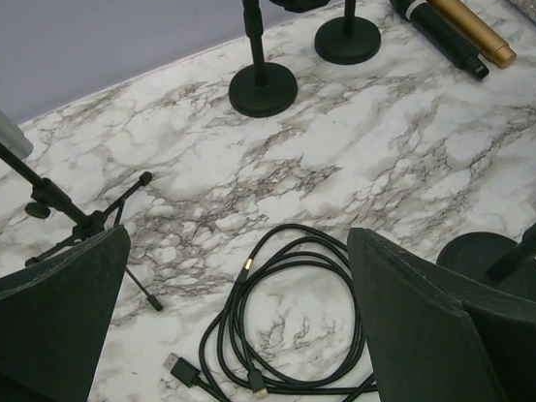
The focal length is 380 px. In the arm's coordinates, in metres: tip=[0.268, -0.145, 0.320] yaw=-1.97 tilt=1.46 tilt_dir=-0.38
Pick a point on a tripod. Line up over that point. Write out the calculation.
Tripod: pixel (47, 196)
Spot straight below the gripper: (283, 364)
Error right in the image ≈ -0.216 m
Error up in the image ≈ 0.130 m
Image right, in the arm's axes = (cos(yaw), sin(yaw)) = (cos(-1.97), sin(-1.97)) = (-0.389, -0.921)
Image up, in the arm's axes = (-sin(yaw), cos(yaw)) = (0.921, -0.389)
Move = error right * image right + error up * image up = -0.216 * (-0.389, -0.921) + 0.130 * (0.921, -0.389) = (0.204, 0.148) m
Target = tip + move = (0.268, -0.145) + (0.204, 0.148) = (0.472, 0.003) m
Distance to move = sqrt(0.204^2 + 0.148^2) = 0.252 m
Lined up before moving (within 0.02 m)? 0.252 >= 0.02, so no
